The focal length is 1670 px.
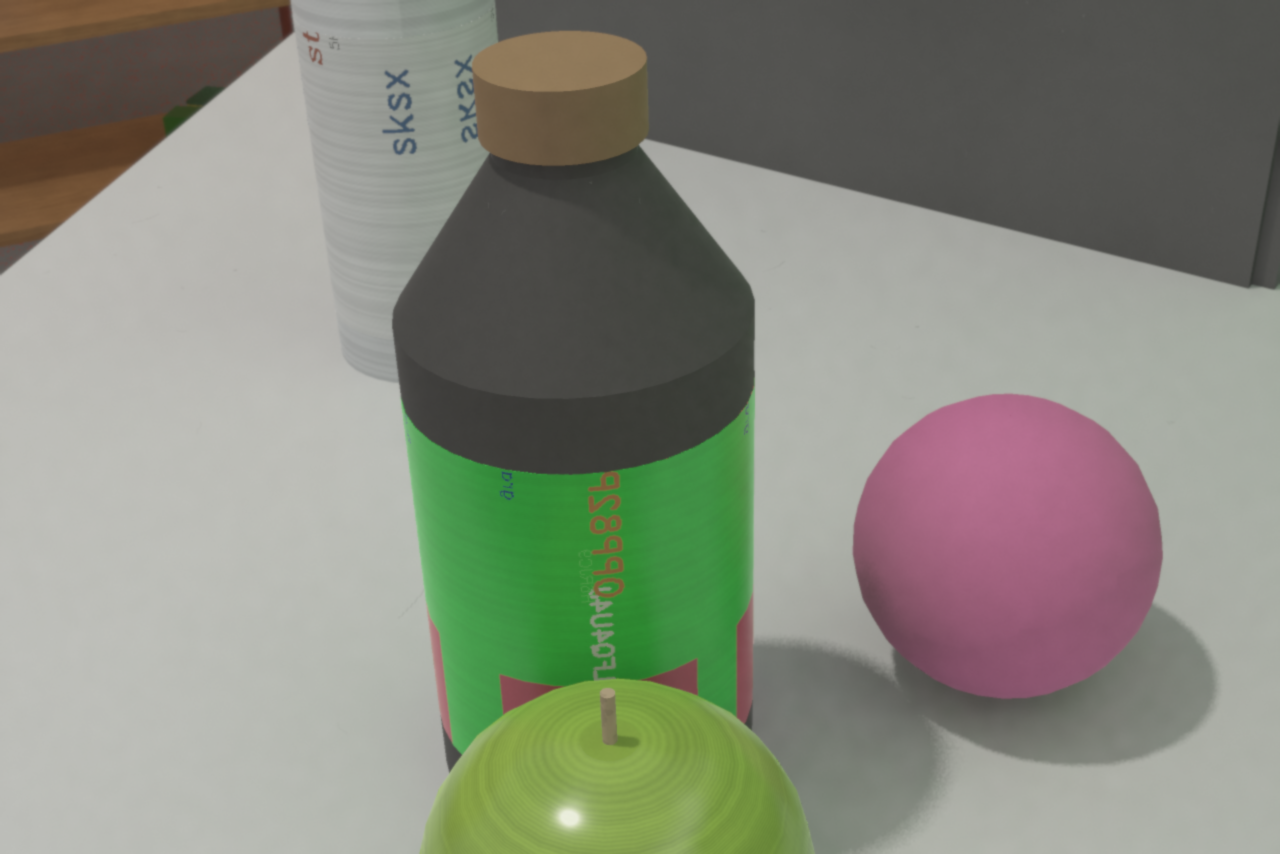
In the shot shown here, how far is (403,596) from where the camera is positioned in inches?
16.33

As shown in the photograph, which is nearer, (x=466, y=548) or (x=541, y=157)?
(x=541, y=157)

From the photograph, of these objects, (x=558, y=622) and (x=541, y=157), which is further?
(x=558, y=622)

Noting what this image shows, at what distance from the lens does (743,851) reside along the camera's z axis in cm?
26.8

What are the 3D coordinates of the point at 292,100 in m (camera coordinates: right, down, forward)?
(-0.147, -0.138, 0.707)

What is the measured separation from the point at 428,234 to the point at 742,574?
189 mm

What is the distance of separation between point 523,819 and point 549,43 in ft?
0.436

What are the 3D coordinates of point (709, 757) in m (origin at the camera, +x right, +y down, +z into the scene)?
(0.011, 0.055, 0.276)

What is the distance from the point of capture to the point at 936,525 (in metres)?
0.343

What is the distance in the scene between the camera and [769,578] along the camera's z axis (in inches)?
16.39

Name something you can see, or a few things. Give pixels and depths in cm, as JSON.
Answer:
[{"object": "ball", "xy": [1007, 546], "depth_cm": 33.7}]

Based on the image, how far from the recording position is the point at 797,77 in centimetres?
60.3

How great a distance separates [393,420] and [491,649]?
178mm

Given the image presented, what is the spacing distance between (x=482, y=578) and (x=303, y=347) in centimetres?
23.4

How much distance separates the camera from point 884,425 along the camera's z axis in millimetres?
475

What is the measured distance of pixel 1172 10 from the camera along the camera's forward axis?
0.511 metres

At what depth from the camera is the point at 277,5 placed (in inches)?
83.70

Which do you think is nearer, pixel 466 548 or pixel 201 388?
pixel 466 548
